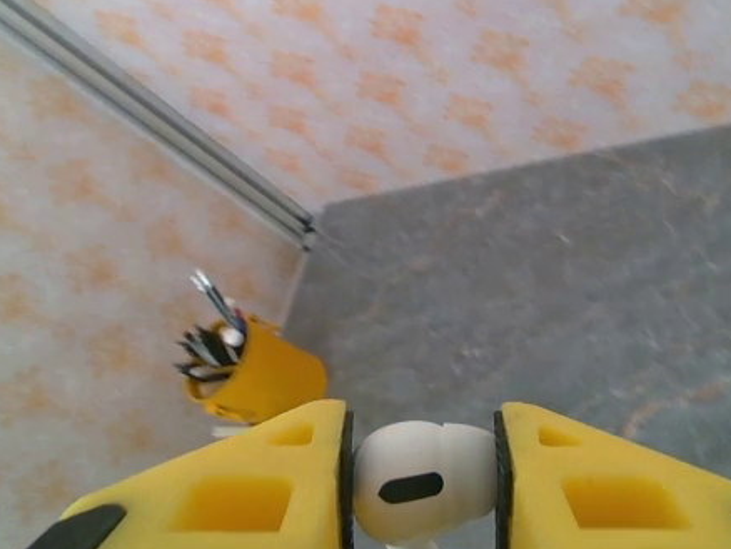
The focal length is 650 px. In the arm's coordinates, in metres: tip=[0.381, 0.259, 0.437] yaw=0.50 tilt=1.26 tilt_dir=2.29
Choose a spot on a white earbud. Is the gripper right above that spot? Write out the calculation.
White earbud: pixel (419, 471)
Where the gripper would land: (431, 435)
Gap right in the image: about -0.001 m
Gap up in the image: about -0.005 m
Image right, in the arm's axes = (cos(yaw), sin(yaw)) = (cos(0.50), sin(0.50)) = (0.878, 0.479)
Image up, in the arm's axes = (-sin(yaw), cos(yaw)) = (-0.479, 0.878)
Move = gap right * image right + gap up * image up = -0.001 * (0.878, 0.479) + (-0.005) * (-0.479, 0.878) = (0.002, -0.005) m
Goal = tip + move = (0.381, 0.259) + (0.002, -0.005) = (0.383, 0.254) m
Distance to move = sqrt(0.002^2 + (-0.005)^2) = 0.005 m
Lined up (within 0.02 m)? 0.005 < 0.02, so yes
